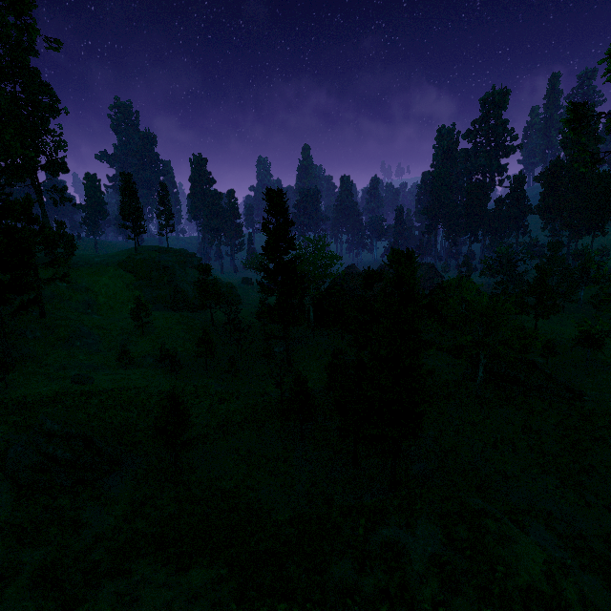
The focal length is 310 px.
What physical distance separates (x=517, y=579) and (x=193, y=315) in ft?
191

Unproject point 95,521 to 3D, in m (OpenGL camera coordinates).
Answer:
(-11.65, -12.02, -16.98)

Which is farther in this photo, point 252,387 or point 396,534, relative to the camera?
point 252,387

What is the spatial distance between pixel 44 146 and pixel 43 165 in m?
8.37

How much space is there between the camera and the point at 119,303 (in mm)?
55156

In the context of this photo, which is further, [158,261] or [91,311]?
[158,261]

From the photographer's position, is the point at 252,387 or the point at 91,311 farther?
the point at 91,311

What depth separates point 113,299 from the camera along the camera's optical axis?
2163 inches

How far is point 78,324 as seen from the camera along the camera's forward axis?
44.5 metres

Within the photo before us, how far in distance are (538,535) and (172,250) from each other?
7689 cm

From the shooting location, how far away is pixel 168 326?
51.5 m

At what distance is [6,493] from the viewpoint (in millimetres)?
16969

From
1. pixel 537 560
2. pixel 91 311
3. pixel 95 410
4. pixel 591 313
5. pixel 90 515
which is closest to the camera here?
pixel 537 560

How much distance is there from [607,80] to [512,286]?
67115mm

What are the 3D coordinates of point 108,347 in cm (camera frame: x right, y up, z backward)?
(-2763, -582, -4281)

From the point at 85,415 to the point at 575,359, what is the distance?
56452 mm

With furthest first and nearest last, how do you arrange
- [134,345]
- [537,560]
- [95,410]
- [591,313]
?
[591,313]
[134,345]
[95,410]
[537,560]

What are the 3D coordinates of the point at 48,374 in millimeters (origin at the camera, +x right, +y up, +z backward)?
(-28582, -7689, -33938)

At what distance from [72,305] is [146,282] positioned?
40.5 ft

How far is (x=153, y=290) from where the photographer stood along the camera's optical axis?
5897 cm

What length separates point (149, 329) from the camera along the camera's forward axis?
4922 cm

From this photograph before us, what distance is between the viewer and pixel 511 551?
1136 cm

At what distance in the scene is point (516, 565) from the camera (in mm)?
11016
